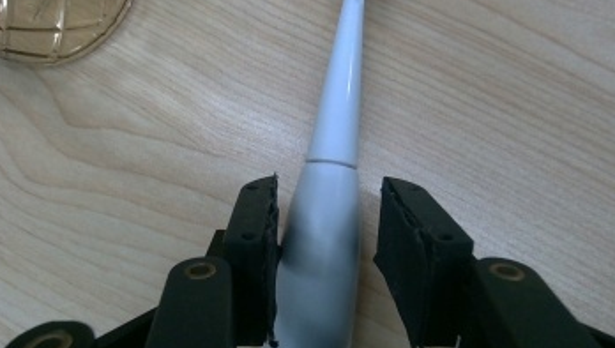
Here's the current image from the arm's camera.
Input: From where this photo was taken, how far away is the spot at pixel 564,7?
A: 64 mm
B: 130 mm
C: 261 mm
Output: B
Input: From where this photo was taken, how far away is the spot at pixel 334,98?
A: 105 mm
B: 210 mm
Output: A
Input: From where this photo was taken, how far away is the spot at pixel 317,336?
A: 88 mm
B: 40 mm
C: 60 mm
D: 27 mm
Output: A
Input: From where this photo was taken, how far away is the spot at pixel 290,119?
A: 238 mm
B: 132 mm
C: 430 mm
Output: B
